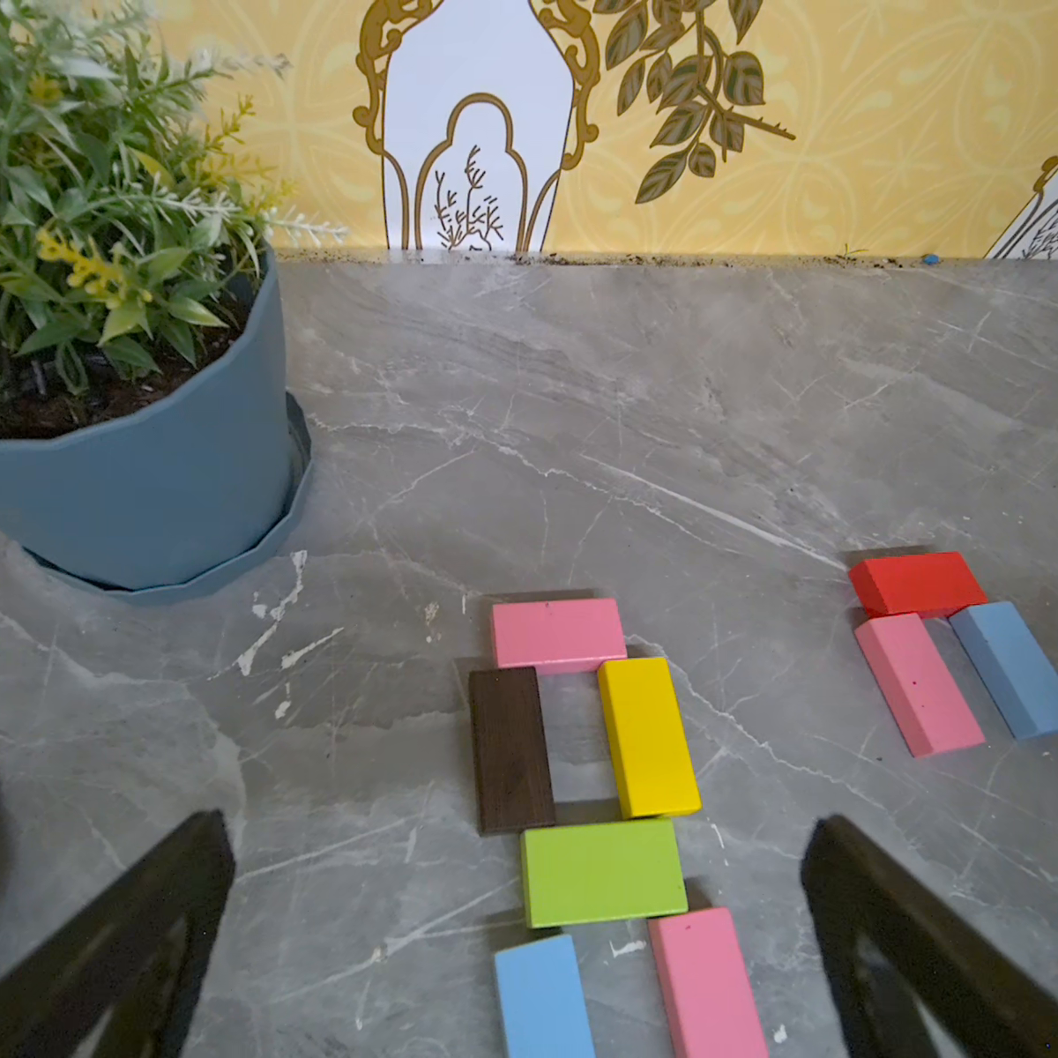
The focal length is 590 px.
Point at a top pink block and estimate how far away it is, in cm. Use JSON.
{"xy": [557, 637], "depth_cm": 27.0}
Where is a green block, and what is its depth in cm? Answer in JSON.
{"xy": [604, 872], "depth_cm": 22.2}
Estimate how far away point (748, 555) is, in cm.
32.4
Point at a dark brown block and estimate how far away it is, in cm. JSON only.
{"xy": [510, 747], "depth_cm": 24.2}
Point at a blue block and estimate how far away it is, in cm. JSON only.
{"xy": [1027, 689], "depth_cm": 28.2}
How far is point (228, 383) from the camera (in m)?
0.189
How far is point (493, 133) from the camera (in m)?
0.399
